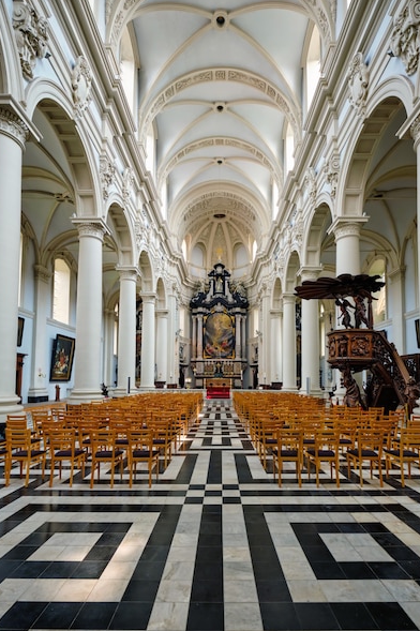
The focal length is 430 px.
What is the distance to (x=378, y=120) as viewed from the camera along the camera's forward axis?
38.4 feet

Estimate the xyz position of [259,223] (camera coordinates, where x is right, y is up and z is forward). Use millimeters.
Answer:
(4270, 7899, 37158)

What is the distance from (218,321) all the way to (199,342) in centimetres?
280

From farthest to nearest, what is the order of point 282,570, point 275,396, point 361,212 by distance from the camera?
point 275,396, point 361,212, point 282,570

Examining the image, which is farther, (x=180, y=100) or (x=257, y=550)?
(x=180, y=100)

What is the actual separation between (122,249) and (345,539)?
17.0 meters

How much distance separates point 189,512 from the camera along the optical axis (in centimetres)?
496

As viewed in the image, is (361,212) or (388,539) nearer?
(388,539)

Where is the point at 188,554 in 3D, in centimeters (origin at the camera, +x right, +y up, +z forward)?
(-20, -213, 383)

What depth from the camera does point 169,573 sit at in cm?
346

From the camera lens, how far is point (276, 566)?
360cm

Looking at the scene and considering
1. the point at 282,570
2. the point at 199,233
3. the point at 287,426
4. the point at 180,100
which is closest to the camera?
the point at 282,570

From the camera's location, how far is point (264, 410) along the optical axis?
10.4 metres

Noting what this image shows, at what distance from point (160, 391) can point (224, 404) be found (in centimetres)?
367

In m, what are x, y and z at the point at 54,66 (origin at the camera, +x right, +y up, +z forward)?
(-3.69, 5.88, 10.29)

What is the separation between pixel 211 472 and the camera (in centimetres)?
694

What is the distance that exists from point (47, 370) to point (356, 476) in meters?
19.0

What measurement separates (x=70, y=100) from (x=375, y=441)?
10871 millimetres

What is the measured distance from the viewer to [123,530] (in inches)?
172

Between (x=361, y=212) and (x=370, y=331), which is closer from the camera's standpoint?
(x=370, y=331)

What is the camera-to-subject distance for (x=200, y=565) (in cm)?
362

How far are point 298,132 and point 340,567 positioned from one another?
19.9m

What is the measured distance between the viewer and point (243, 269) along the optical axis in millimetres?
46250
